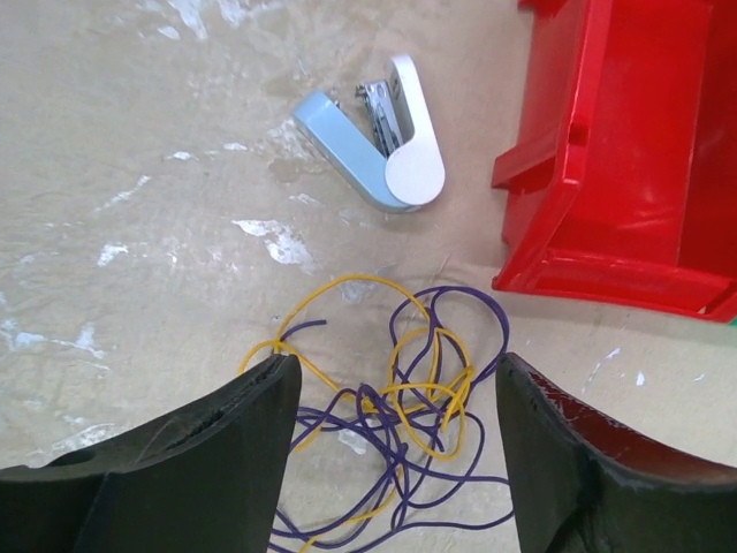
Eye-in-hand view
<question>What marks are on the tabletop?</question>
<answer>Pale, shiny scuffed patches</answer>
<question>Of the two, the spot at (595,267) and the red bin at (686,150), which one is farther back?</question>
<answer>The red bin at (686,150).</answer>
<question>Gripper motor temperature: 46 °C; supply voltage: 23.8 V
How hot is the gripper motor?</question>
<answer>The gripper motor is at 46 °C.</answer>
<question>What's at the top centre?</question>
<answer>A blue and white stapler</answer>
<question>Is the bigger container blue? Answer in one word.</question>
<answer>Red</answer>
